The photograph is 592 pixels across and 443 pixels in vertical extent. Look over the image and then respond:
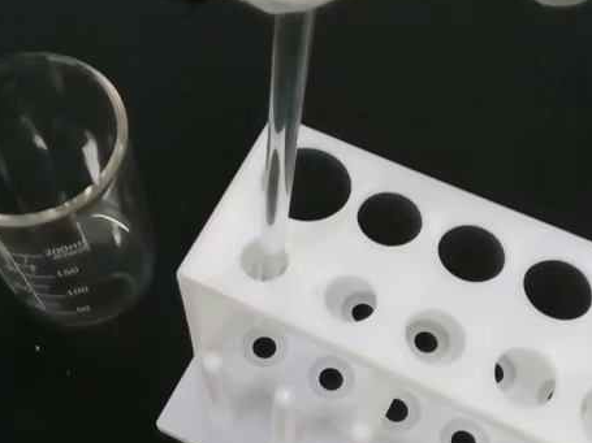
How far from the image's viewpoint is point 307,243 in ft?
0.84

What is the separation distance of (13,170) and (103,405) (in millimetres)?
100

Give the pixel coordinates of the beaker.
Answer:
(35, 189)

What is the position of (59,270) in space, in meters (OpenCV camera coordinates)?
(-0.085, 0.018, 0.284)

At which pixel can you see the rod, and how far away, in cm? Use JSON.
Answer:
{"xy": [284, 99], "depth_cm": 18.9}

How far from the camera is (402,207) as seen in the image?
10.77 inches

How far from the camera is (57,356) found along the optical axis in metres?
0.33

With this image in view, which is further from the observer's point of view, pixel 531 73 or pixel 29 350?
pixel 531 73

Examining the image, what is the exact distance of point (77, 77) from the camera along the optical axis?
0.28 m

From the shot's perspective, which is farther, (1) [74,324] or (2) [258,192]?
(1) [74,324]

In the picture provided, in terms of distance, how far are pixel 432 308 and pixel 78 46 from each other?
250 millimetres

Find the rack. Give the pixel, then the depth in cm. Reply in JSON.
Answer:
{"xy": [433, 370], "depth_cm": 23.7}

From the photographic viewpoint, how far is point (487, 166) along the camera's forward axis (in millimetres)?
379

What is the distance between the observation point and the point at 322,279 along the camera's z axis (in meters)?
0.25

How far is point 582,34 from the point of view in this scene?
420mm

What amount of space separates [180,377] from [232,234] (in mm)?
93

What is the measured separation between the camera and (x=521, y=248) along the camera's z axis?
0.846ft

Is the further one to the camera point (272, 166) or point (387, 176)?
point (387, 176)

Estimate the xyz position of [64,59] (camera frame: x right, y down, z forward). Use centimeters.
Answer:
(-8.1, -5.7, 28.1)

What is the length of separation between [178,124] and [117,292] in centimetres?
10.2
